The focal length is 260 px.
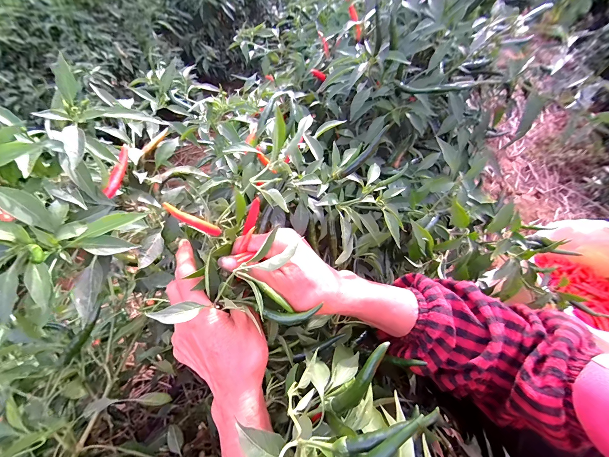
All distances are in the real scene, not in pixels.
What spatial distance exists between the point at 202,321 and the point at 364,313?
0.148 m

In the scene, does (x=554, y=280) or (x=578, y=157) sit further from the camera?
(x=578, y=157)

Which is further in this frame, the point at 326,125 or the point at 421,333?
the point at 326,125

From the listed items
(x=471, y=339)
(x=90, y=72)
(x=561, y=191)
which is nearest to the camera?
(x=471, y=339)

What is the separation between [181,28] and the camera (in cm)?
133.1

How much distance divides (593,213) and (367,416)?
4.434 ft

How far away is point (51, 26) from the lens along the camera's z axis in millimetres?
914

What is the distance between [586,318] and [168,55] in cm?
175.9

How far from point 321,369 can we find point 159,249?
0.208 meters

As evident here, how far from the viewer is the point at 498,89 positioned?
0.504m

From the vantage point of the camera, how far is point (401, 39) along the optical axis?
44.3 centimetres

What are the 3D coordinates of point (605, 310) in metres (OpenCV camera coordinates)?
(0.740, 0.202, 0.645)

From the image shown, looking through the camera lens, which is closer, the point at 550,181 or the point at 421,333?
the point at 421,333

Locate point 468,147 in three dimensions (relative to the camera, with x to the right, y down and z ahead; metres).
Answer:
(0.339, -0.168, 0.543)

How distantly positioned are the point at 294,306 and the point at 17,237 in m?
0.224

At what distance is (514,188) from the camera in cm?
131.5

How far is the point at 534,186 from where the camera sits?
1.303m

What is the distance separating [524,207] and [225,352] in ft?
4.907

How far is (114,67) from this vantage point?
1028 mm

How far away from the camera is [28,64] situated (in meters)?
0.919

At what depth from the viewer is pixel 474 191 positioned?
1.184 ft

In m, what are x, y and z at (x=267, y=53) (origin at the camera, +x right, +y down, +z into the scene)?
(-0.106, -0.497, 0.745)

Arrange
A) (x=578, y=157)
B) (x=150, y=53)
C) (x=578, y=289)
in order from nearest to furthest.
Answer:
(x=578, y=289)
(x=150, y=53)
(x=578, y=157)
